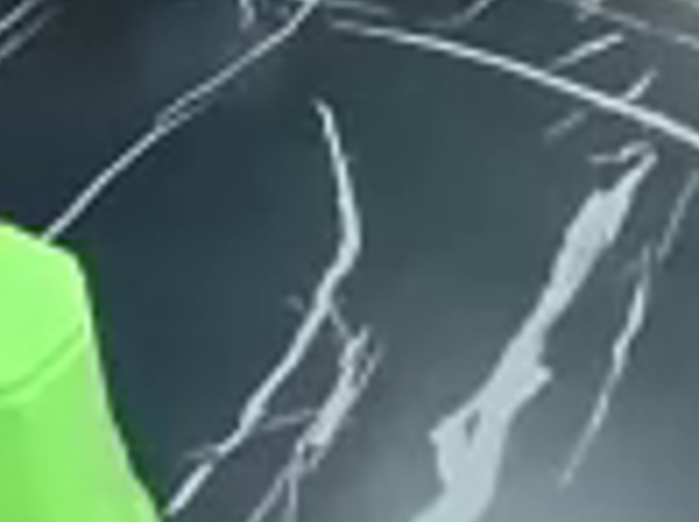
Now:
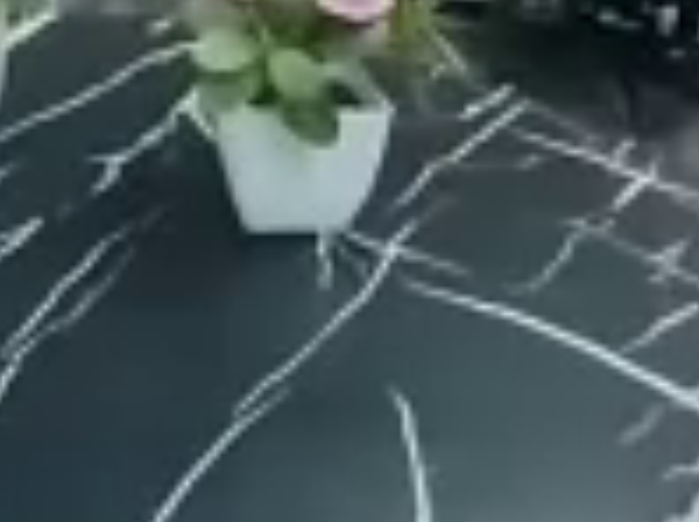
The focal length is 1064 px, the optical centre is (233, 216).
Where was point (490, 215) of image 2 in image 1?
out of view
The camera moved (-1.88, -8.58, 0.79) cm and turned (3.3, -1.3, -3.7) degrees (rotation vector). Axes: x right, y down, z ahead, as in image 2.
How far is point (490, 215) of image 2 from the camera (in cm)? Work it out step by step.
In image 1: out of view, so can't triangulate
Depth by eye ≈ 52.2 cm
